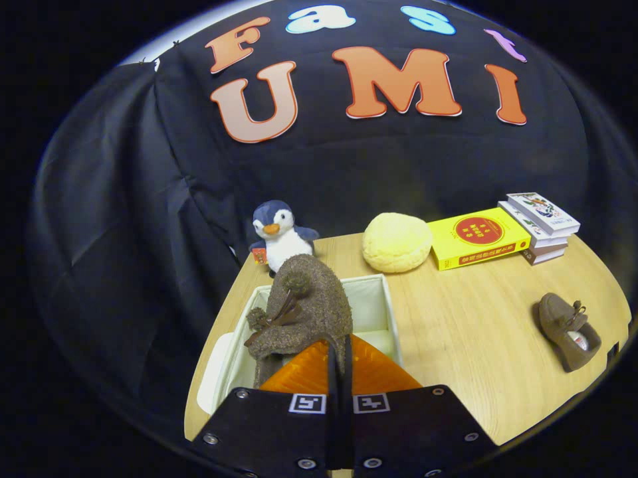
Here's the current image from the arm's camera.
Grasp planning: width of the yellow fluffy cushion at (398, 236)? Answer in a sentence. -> The real width of the yellow fluffy cushion at (398, 236) is roughly 160 millimetres.
